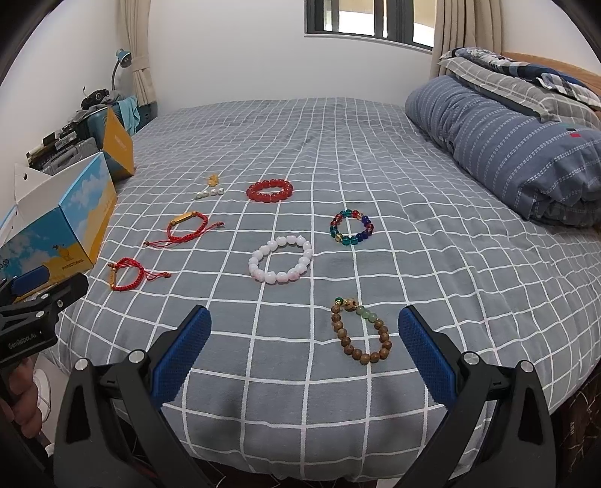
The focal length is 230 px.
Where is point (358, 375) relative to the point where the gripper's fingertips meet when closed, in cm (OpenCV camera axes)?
(3.9, 6.7, 2.8)

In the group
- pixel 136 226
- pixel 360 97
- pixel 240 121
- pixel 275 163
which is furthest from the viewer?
pixel 360 97

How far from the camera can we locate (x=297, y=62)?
0.94 metres

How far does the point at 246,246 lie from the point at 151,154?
2.306ft

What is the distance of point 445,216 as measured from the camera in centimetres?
31.6

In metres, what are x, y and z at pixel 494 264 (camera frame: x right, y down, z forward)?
(0.259, 0.028, 0.240)

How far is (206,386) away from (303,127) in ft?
2.82

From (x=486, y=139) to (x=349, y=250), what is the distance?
45.5 centimetres

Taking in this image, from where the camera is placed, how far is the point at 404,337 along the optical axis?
4.07 inches

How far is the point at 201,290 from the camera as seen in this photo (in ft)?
0.71

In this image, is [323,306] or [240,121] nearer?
[323,306]

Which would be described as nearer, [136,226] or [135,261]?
[135,261]

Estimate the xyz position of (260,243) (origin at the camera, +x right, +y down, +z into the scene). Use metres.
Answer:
(-0.057, -0.001, 0.280)

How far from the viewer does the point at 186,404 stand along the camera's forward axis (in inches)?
5.17

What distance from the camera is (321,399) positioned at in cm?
14.5

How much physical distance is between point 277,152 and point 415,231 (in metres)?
0.41

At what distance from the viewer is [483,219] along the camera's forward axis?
0.31 meters

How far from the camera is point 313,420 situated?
13.4cm

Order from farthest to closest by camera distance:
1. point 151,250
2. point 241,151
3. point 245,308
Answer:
point 241,151 → point 151,250 → point 245,308

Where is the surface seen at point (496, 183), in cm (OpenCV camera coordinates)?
(41.1, -13.2, 36.5)

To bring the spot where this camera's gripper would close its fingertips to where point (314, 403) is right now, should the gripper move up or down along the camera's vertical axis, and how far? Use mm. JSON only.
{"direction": "down", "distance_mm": 83}

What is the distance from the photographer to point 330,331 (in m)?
0.19

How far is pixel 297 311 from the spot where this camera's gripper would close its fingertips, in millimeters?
81

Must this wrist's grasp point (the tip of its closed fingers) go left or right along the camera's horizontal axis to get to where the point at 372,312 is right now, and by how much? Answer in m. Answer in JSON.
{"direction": "right", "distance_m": 0.061}

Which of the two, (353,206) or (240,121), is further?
(240,121)

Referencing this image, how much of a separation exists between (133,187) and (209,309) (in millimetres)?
429
